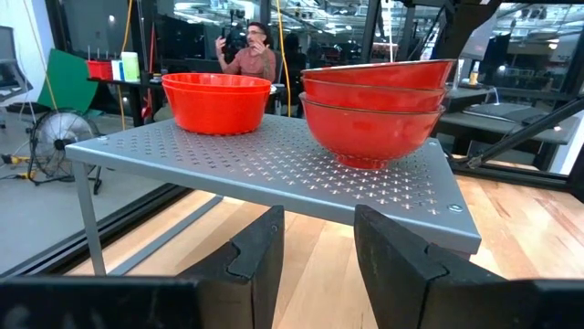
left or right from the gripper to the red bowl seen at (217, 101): Left
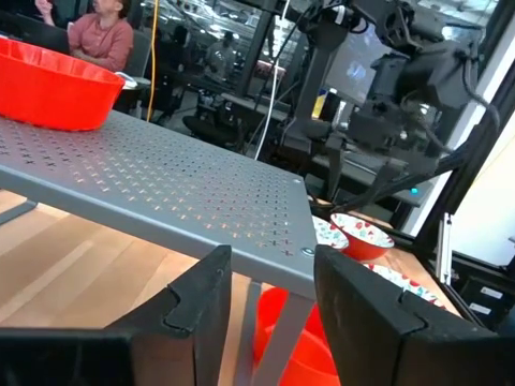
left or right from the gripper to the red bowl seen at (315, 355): Right
